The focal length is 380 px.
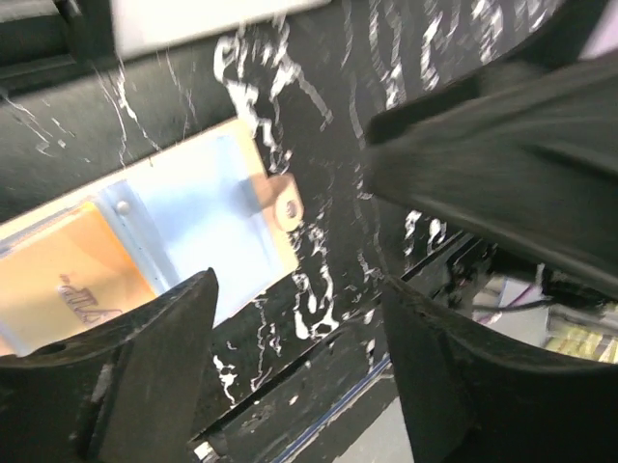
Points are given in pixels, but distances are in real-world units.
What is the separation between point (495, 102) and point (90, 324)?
0.18 m

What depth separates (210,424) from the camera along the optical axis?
0.24 meters

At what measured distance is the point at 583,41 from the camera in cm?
15.4

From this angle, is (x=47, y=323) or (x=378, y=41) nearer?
(x=47, y=323)

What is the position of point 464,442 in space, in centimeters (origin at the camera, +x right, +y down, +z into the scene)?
(3.1, 4.0, 7.2)

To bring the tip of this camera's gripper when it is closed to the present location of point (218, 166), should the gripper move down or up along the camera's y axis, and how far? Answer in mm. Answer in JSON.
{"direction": "up", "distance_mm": 56}

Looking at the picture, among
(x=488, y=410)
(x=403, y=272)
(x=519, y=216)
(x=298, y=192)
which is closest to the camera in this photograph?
(x=488, y=410)

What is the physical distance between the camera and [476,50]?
1.190 ft

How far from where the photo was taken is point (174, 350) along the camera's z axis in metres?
0.10

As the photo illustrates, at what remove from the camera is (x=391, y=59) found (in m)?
0.29

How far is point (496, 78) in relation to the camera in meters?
0.16

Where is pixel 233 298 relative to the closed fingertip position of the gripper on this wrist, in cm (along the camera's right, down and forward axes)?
(-3.9, 1.9, 7.7)

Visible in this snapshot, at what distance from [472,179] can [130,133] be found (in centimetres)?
15.5

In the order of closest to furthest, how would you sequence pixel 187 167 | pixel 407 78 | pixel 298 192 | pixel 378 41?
pixel 187 167 < pixel 298 192 < pixel 378 41 < pixel 407 78

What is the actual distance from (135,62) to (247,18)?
0.06 metres

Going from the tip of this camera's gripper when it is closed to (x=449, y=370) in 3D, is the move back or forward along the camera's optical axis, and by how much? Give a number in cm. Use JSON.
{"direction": "back", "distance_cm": 7.1}

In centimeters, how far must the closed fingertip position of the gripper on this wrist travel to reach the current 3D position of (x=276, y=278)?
9.7

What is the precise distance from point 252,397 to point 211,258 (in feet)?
0.38

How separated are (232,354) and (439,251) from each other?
244 mm

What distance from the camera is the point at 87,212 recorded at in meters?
0.17

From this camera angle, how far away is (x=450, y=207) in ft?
0.29

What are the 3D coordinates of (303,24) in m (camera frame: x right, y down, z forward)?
(0.001, -0.128, 0.229)

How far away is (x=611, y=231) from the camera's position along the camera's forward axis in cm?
8.5

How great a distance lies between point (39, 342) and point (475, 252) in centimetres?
41.4

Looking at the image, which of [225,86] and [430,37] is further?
[430,37]

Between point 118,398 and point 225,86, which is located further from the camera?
point 225,86

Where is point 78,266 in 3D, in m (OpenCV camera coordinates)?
(-0.099, 0.014, 0.167)
